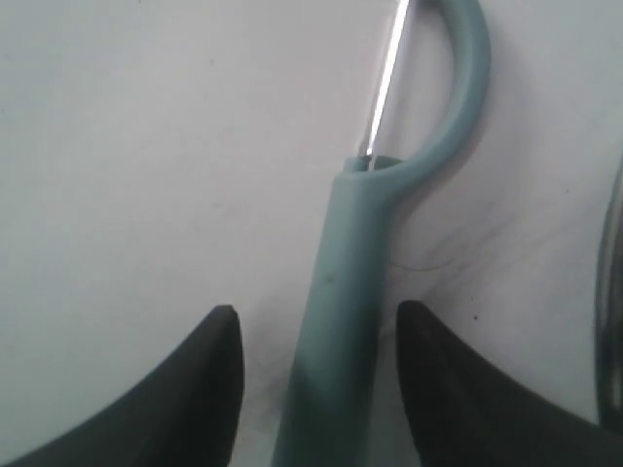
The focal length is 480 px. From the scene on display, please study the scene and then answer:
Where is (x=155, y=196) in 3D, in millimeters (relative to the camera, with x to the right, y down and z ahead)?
(-44, -5, 135)

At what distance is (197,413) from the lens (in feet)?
0.267

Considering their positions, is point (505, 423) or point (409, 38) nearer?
point (505, 423)

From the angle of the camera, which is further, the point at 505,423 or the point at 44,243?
the point at 44,243

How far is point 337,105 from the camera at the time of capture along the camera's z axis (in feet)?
0.445

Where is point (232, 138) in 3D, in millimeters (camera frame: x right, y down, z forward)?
(-22, -21, 136)

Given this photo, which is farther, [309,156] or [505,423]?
[309,156]

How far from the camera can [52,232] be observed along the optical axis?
13.5 cm

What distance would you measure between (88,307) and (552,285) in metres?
0.130

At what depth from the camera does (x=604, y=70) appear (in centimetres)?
13.6

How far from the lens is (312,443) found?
0.114 meters

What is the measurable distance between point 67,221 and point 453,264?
109 millimetres

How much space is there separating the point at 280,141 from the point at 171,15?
0.047m

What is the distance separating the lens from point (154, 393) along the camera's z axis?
0.264ft

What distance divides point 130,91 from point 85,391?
0.085 metres

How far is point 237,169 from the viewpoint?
136 millimetres

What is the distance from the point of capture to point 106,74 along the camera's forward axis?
0.136 m

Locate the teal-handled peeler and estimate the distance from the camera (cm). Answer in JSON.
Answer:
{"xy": [341, 322], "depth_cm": 11.6}
